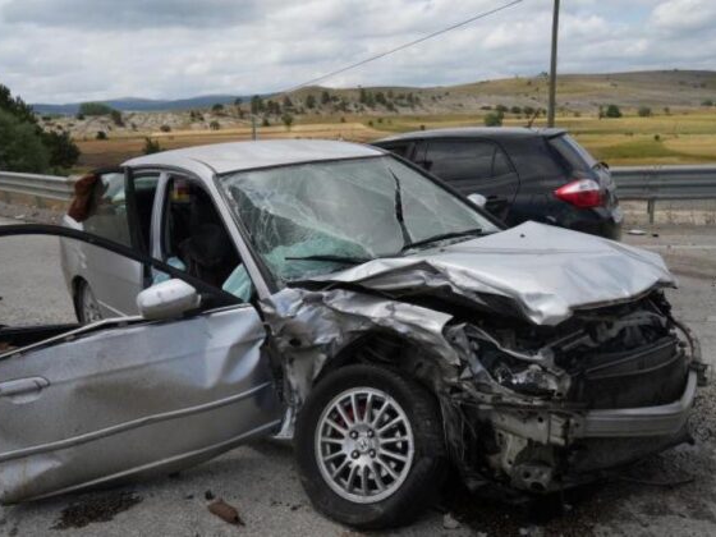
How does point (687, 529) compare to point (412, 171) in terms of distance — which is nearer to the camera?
point (687, 529)

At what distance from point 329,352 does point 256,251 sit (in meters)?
0.75

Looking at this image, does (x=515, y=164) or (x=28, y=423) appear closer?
(x=28, y=423)

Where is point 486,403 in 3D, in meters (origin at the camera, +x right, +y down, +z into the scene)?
(0.48, 0.50, 2.91)

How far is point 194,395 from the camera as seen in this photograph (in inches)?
135

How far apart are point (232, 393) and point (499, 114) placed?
31.8m

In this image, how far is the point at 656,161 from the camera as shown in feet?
61.0

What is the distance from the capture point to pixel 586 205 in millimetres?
7056

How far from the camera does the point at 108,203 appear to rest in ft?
18.5

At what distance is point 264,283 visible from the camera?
3712 mm

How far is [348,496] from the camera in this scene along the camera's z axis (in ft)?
10.6

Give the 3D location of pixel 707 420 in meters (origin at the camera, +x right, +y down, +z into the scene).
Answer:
(1.88, 0.82, 4.20)

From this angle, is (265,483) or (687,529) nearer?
(687,529)

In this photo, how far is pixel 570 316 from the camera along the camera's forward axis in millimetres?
2945

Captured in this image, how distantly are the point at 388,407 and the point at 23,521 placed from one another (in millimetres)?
1748

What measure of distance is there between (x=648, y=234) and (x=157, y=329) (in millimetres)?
9222

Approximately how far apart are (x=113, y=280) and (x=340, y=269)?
1884 millimetres

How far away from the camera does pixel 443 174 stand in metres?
8.12

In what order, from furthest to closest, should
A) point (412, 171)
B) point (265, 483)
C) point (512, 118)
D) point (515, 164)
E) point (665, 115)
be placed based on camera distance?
1. point (665, 115)
2. point (512, 118)
3. point (515, 164)
4. point (412, 171)
5. point (265, 483)

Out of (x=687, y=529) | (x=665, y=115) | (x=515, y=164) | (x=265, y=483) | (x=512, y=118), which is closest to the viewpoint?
(x=687, y=529)

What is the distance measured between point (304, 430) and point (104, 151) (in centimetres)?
3203

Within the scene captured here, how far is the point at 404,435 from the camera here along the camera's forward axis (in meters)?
3.12

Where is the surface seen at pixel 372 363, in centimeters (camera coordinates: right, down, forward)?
(6, 40, 331)
